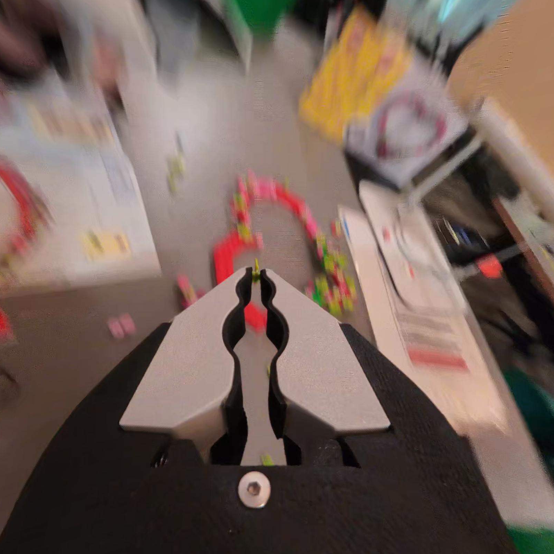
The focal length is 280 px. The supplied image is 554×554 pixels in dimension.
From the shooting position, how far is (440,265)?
0.475 metres

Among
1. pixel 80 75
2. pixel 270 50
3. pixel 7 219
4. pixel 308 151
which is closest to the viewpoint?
pixel 80 75

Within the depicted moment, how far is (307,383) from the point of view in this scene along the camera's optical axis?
74 millimetres

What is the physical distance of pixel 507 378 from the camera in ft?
5.814

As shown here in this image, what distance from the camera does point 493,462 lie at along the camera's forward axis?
325 millimetres

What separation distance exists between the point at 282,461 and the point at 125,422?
0.177 meters

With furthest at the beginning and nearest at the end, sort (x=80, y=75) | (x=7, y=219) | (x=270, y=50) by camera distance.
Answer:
(x=270, y=50) > (x=7, y=219) > (x=80, y=75)

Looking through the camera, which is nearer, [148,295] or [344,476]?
[344,476]

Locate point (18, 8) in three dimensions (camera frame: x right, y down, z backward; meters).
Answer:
(-0.132, -0.135, -0.142)

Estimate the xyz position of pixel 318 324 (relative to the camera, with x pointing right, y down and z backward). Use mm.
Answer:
(14, 17, -96)

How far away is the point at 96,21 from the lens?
111mm

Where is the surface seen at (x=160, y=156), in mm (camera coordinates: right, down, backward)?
(-120, -122, -287)

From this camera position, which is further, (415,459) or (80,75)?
(80,75)

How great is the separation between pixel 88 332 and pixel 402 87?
52.8 centimetres

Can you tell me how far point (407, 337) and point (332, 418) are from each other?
0.321m

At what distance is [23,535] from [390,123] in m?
0.588

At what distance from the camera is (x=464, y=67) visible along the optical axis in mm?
380

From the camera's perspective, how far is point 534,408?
5.293 feet

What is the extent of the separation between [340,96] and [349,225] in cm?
22.5

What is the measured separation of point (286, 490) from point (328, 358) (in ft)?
0.130

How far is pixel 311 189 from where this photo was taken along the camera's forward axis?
1.327 ft

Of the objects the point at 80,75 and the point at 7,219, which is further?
the point at 7,219

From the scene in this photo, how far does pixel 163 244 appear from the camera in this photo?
23.6 cm
